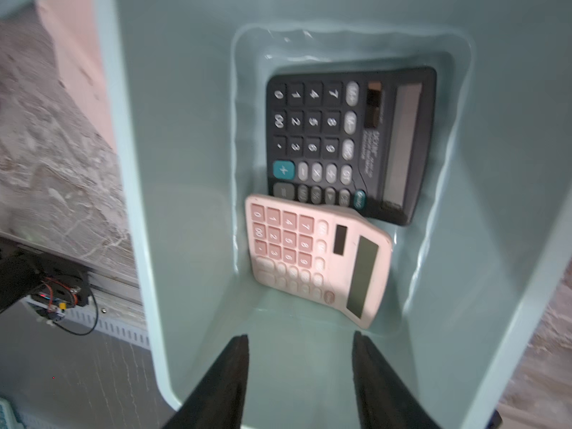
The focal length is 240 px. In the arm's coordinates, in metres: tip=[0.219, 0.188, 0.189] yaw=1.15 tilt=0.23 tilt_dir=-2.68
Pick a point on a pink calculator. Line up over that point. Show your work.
Pink calculator: at (318, 260)
Where the gripper would land: (329, 226)
Offset right in the image ≈ -0.010 m
Offset up in the image ≈ -0.034 m
Image right, in the arm's axes = (cos(yaw), sin(yaw)) = (cos(1.15), sin(1.15)) = (0.408, 0.913)
Image up, in the arm's axes = (-sin(yaw), cos(yaw)) = (-0.913, 0.408)
Move = offset right × image right + offset up × image up = -0.010 × (0.408, 0.913) + (-0.034) × (-0.913, 0.408) = (0.027, -0.023) m
New position = tip + move = (0.219, 0.188) + (0.027, -0.023) = (0.246, 0.165) m
Length of the move = √(0.027² + (-0.023)²) = 0.035 m
Lined up before moving (within 0.02 m)? 0.035 ≥ 0.02, so no
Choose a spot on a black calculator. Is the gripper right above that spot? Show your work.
Black calculator: at (343, 142)
Where the gripper would land: (329, 226)
Offset right in the image ≈ 0.007 m
Offset up in the image ≈ 0.067 m
Image right, in the arm's axes = (cos(yaw), sin(yaw)) = (cos(1.15), sin(1.15)) = (0.408, 0.913)
Image up, in the arm's axes = (-sin(yaw), cos(yaw)) = (-0.913, 0.408)
Move = offset right × image right + offset up × image up = 0.007 × (0.408, 0.913) + 0.067 × (-0.913, 0.408) = (-0.058, 0.034) m
New position = tip + move = (0.219, 0.188) + (-0.058, 0.034) = (0.161, 0.222) m
Length of the move = √((-0.058)² + 0.034²) = 0.067 m
Lined up (within 0.02 m)? 0.067 ≥ 0.02, so no
